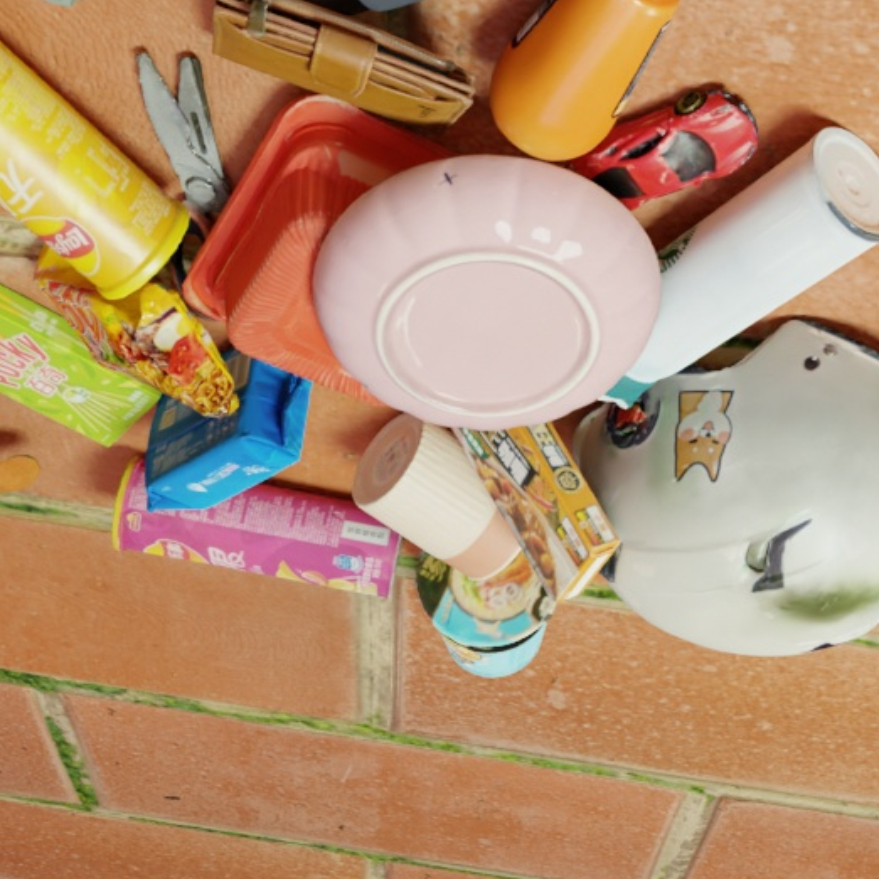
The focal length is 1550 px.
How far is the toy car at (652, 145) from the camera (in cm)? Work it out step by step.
Edges: (584, 177), (745, 101)
Physical size ≈ 9.6 cm
Size in pixels = √((745 − 584)² + (177 − 101)²) = 178 px
Distance = focal length × physical size / size in pixels = 1550 × 9.6 / 178 = 83.6 cm
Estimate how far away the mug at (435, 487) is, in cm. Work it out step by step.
Edges: (365, 448), (519, 551)
Physical size ≈ 13.2 cm
Size in pixels = √((519 − 365)² + (551 − 448)²) = 185 px
Distance = focal length × physical size / size in pixels = 1550 × 13.2 / 185 = 110.6 cm
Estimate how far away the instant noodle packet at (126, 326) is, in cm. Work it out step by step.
Edges: (34, 274), (233, 378)
Physical size ≈ 14.1 cm
Size in pixels = √((233 − 34)² + (378 − 274)²) = 225 px
Distance = focal length × physical size / size in pixels = 1550 × 14.1 / 225 = 97.1 cm
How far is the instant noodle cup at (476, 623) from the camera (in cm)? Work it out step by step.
Edges: (421, 603), (554, 603)
Physical size ≈ 10.3 cm
Size in pixels = 554 − 421 = 133 px
Distance = focal length × physical size / size in pixels = 1550 × 10.3 / 133 = 120.0 cm
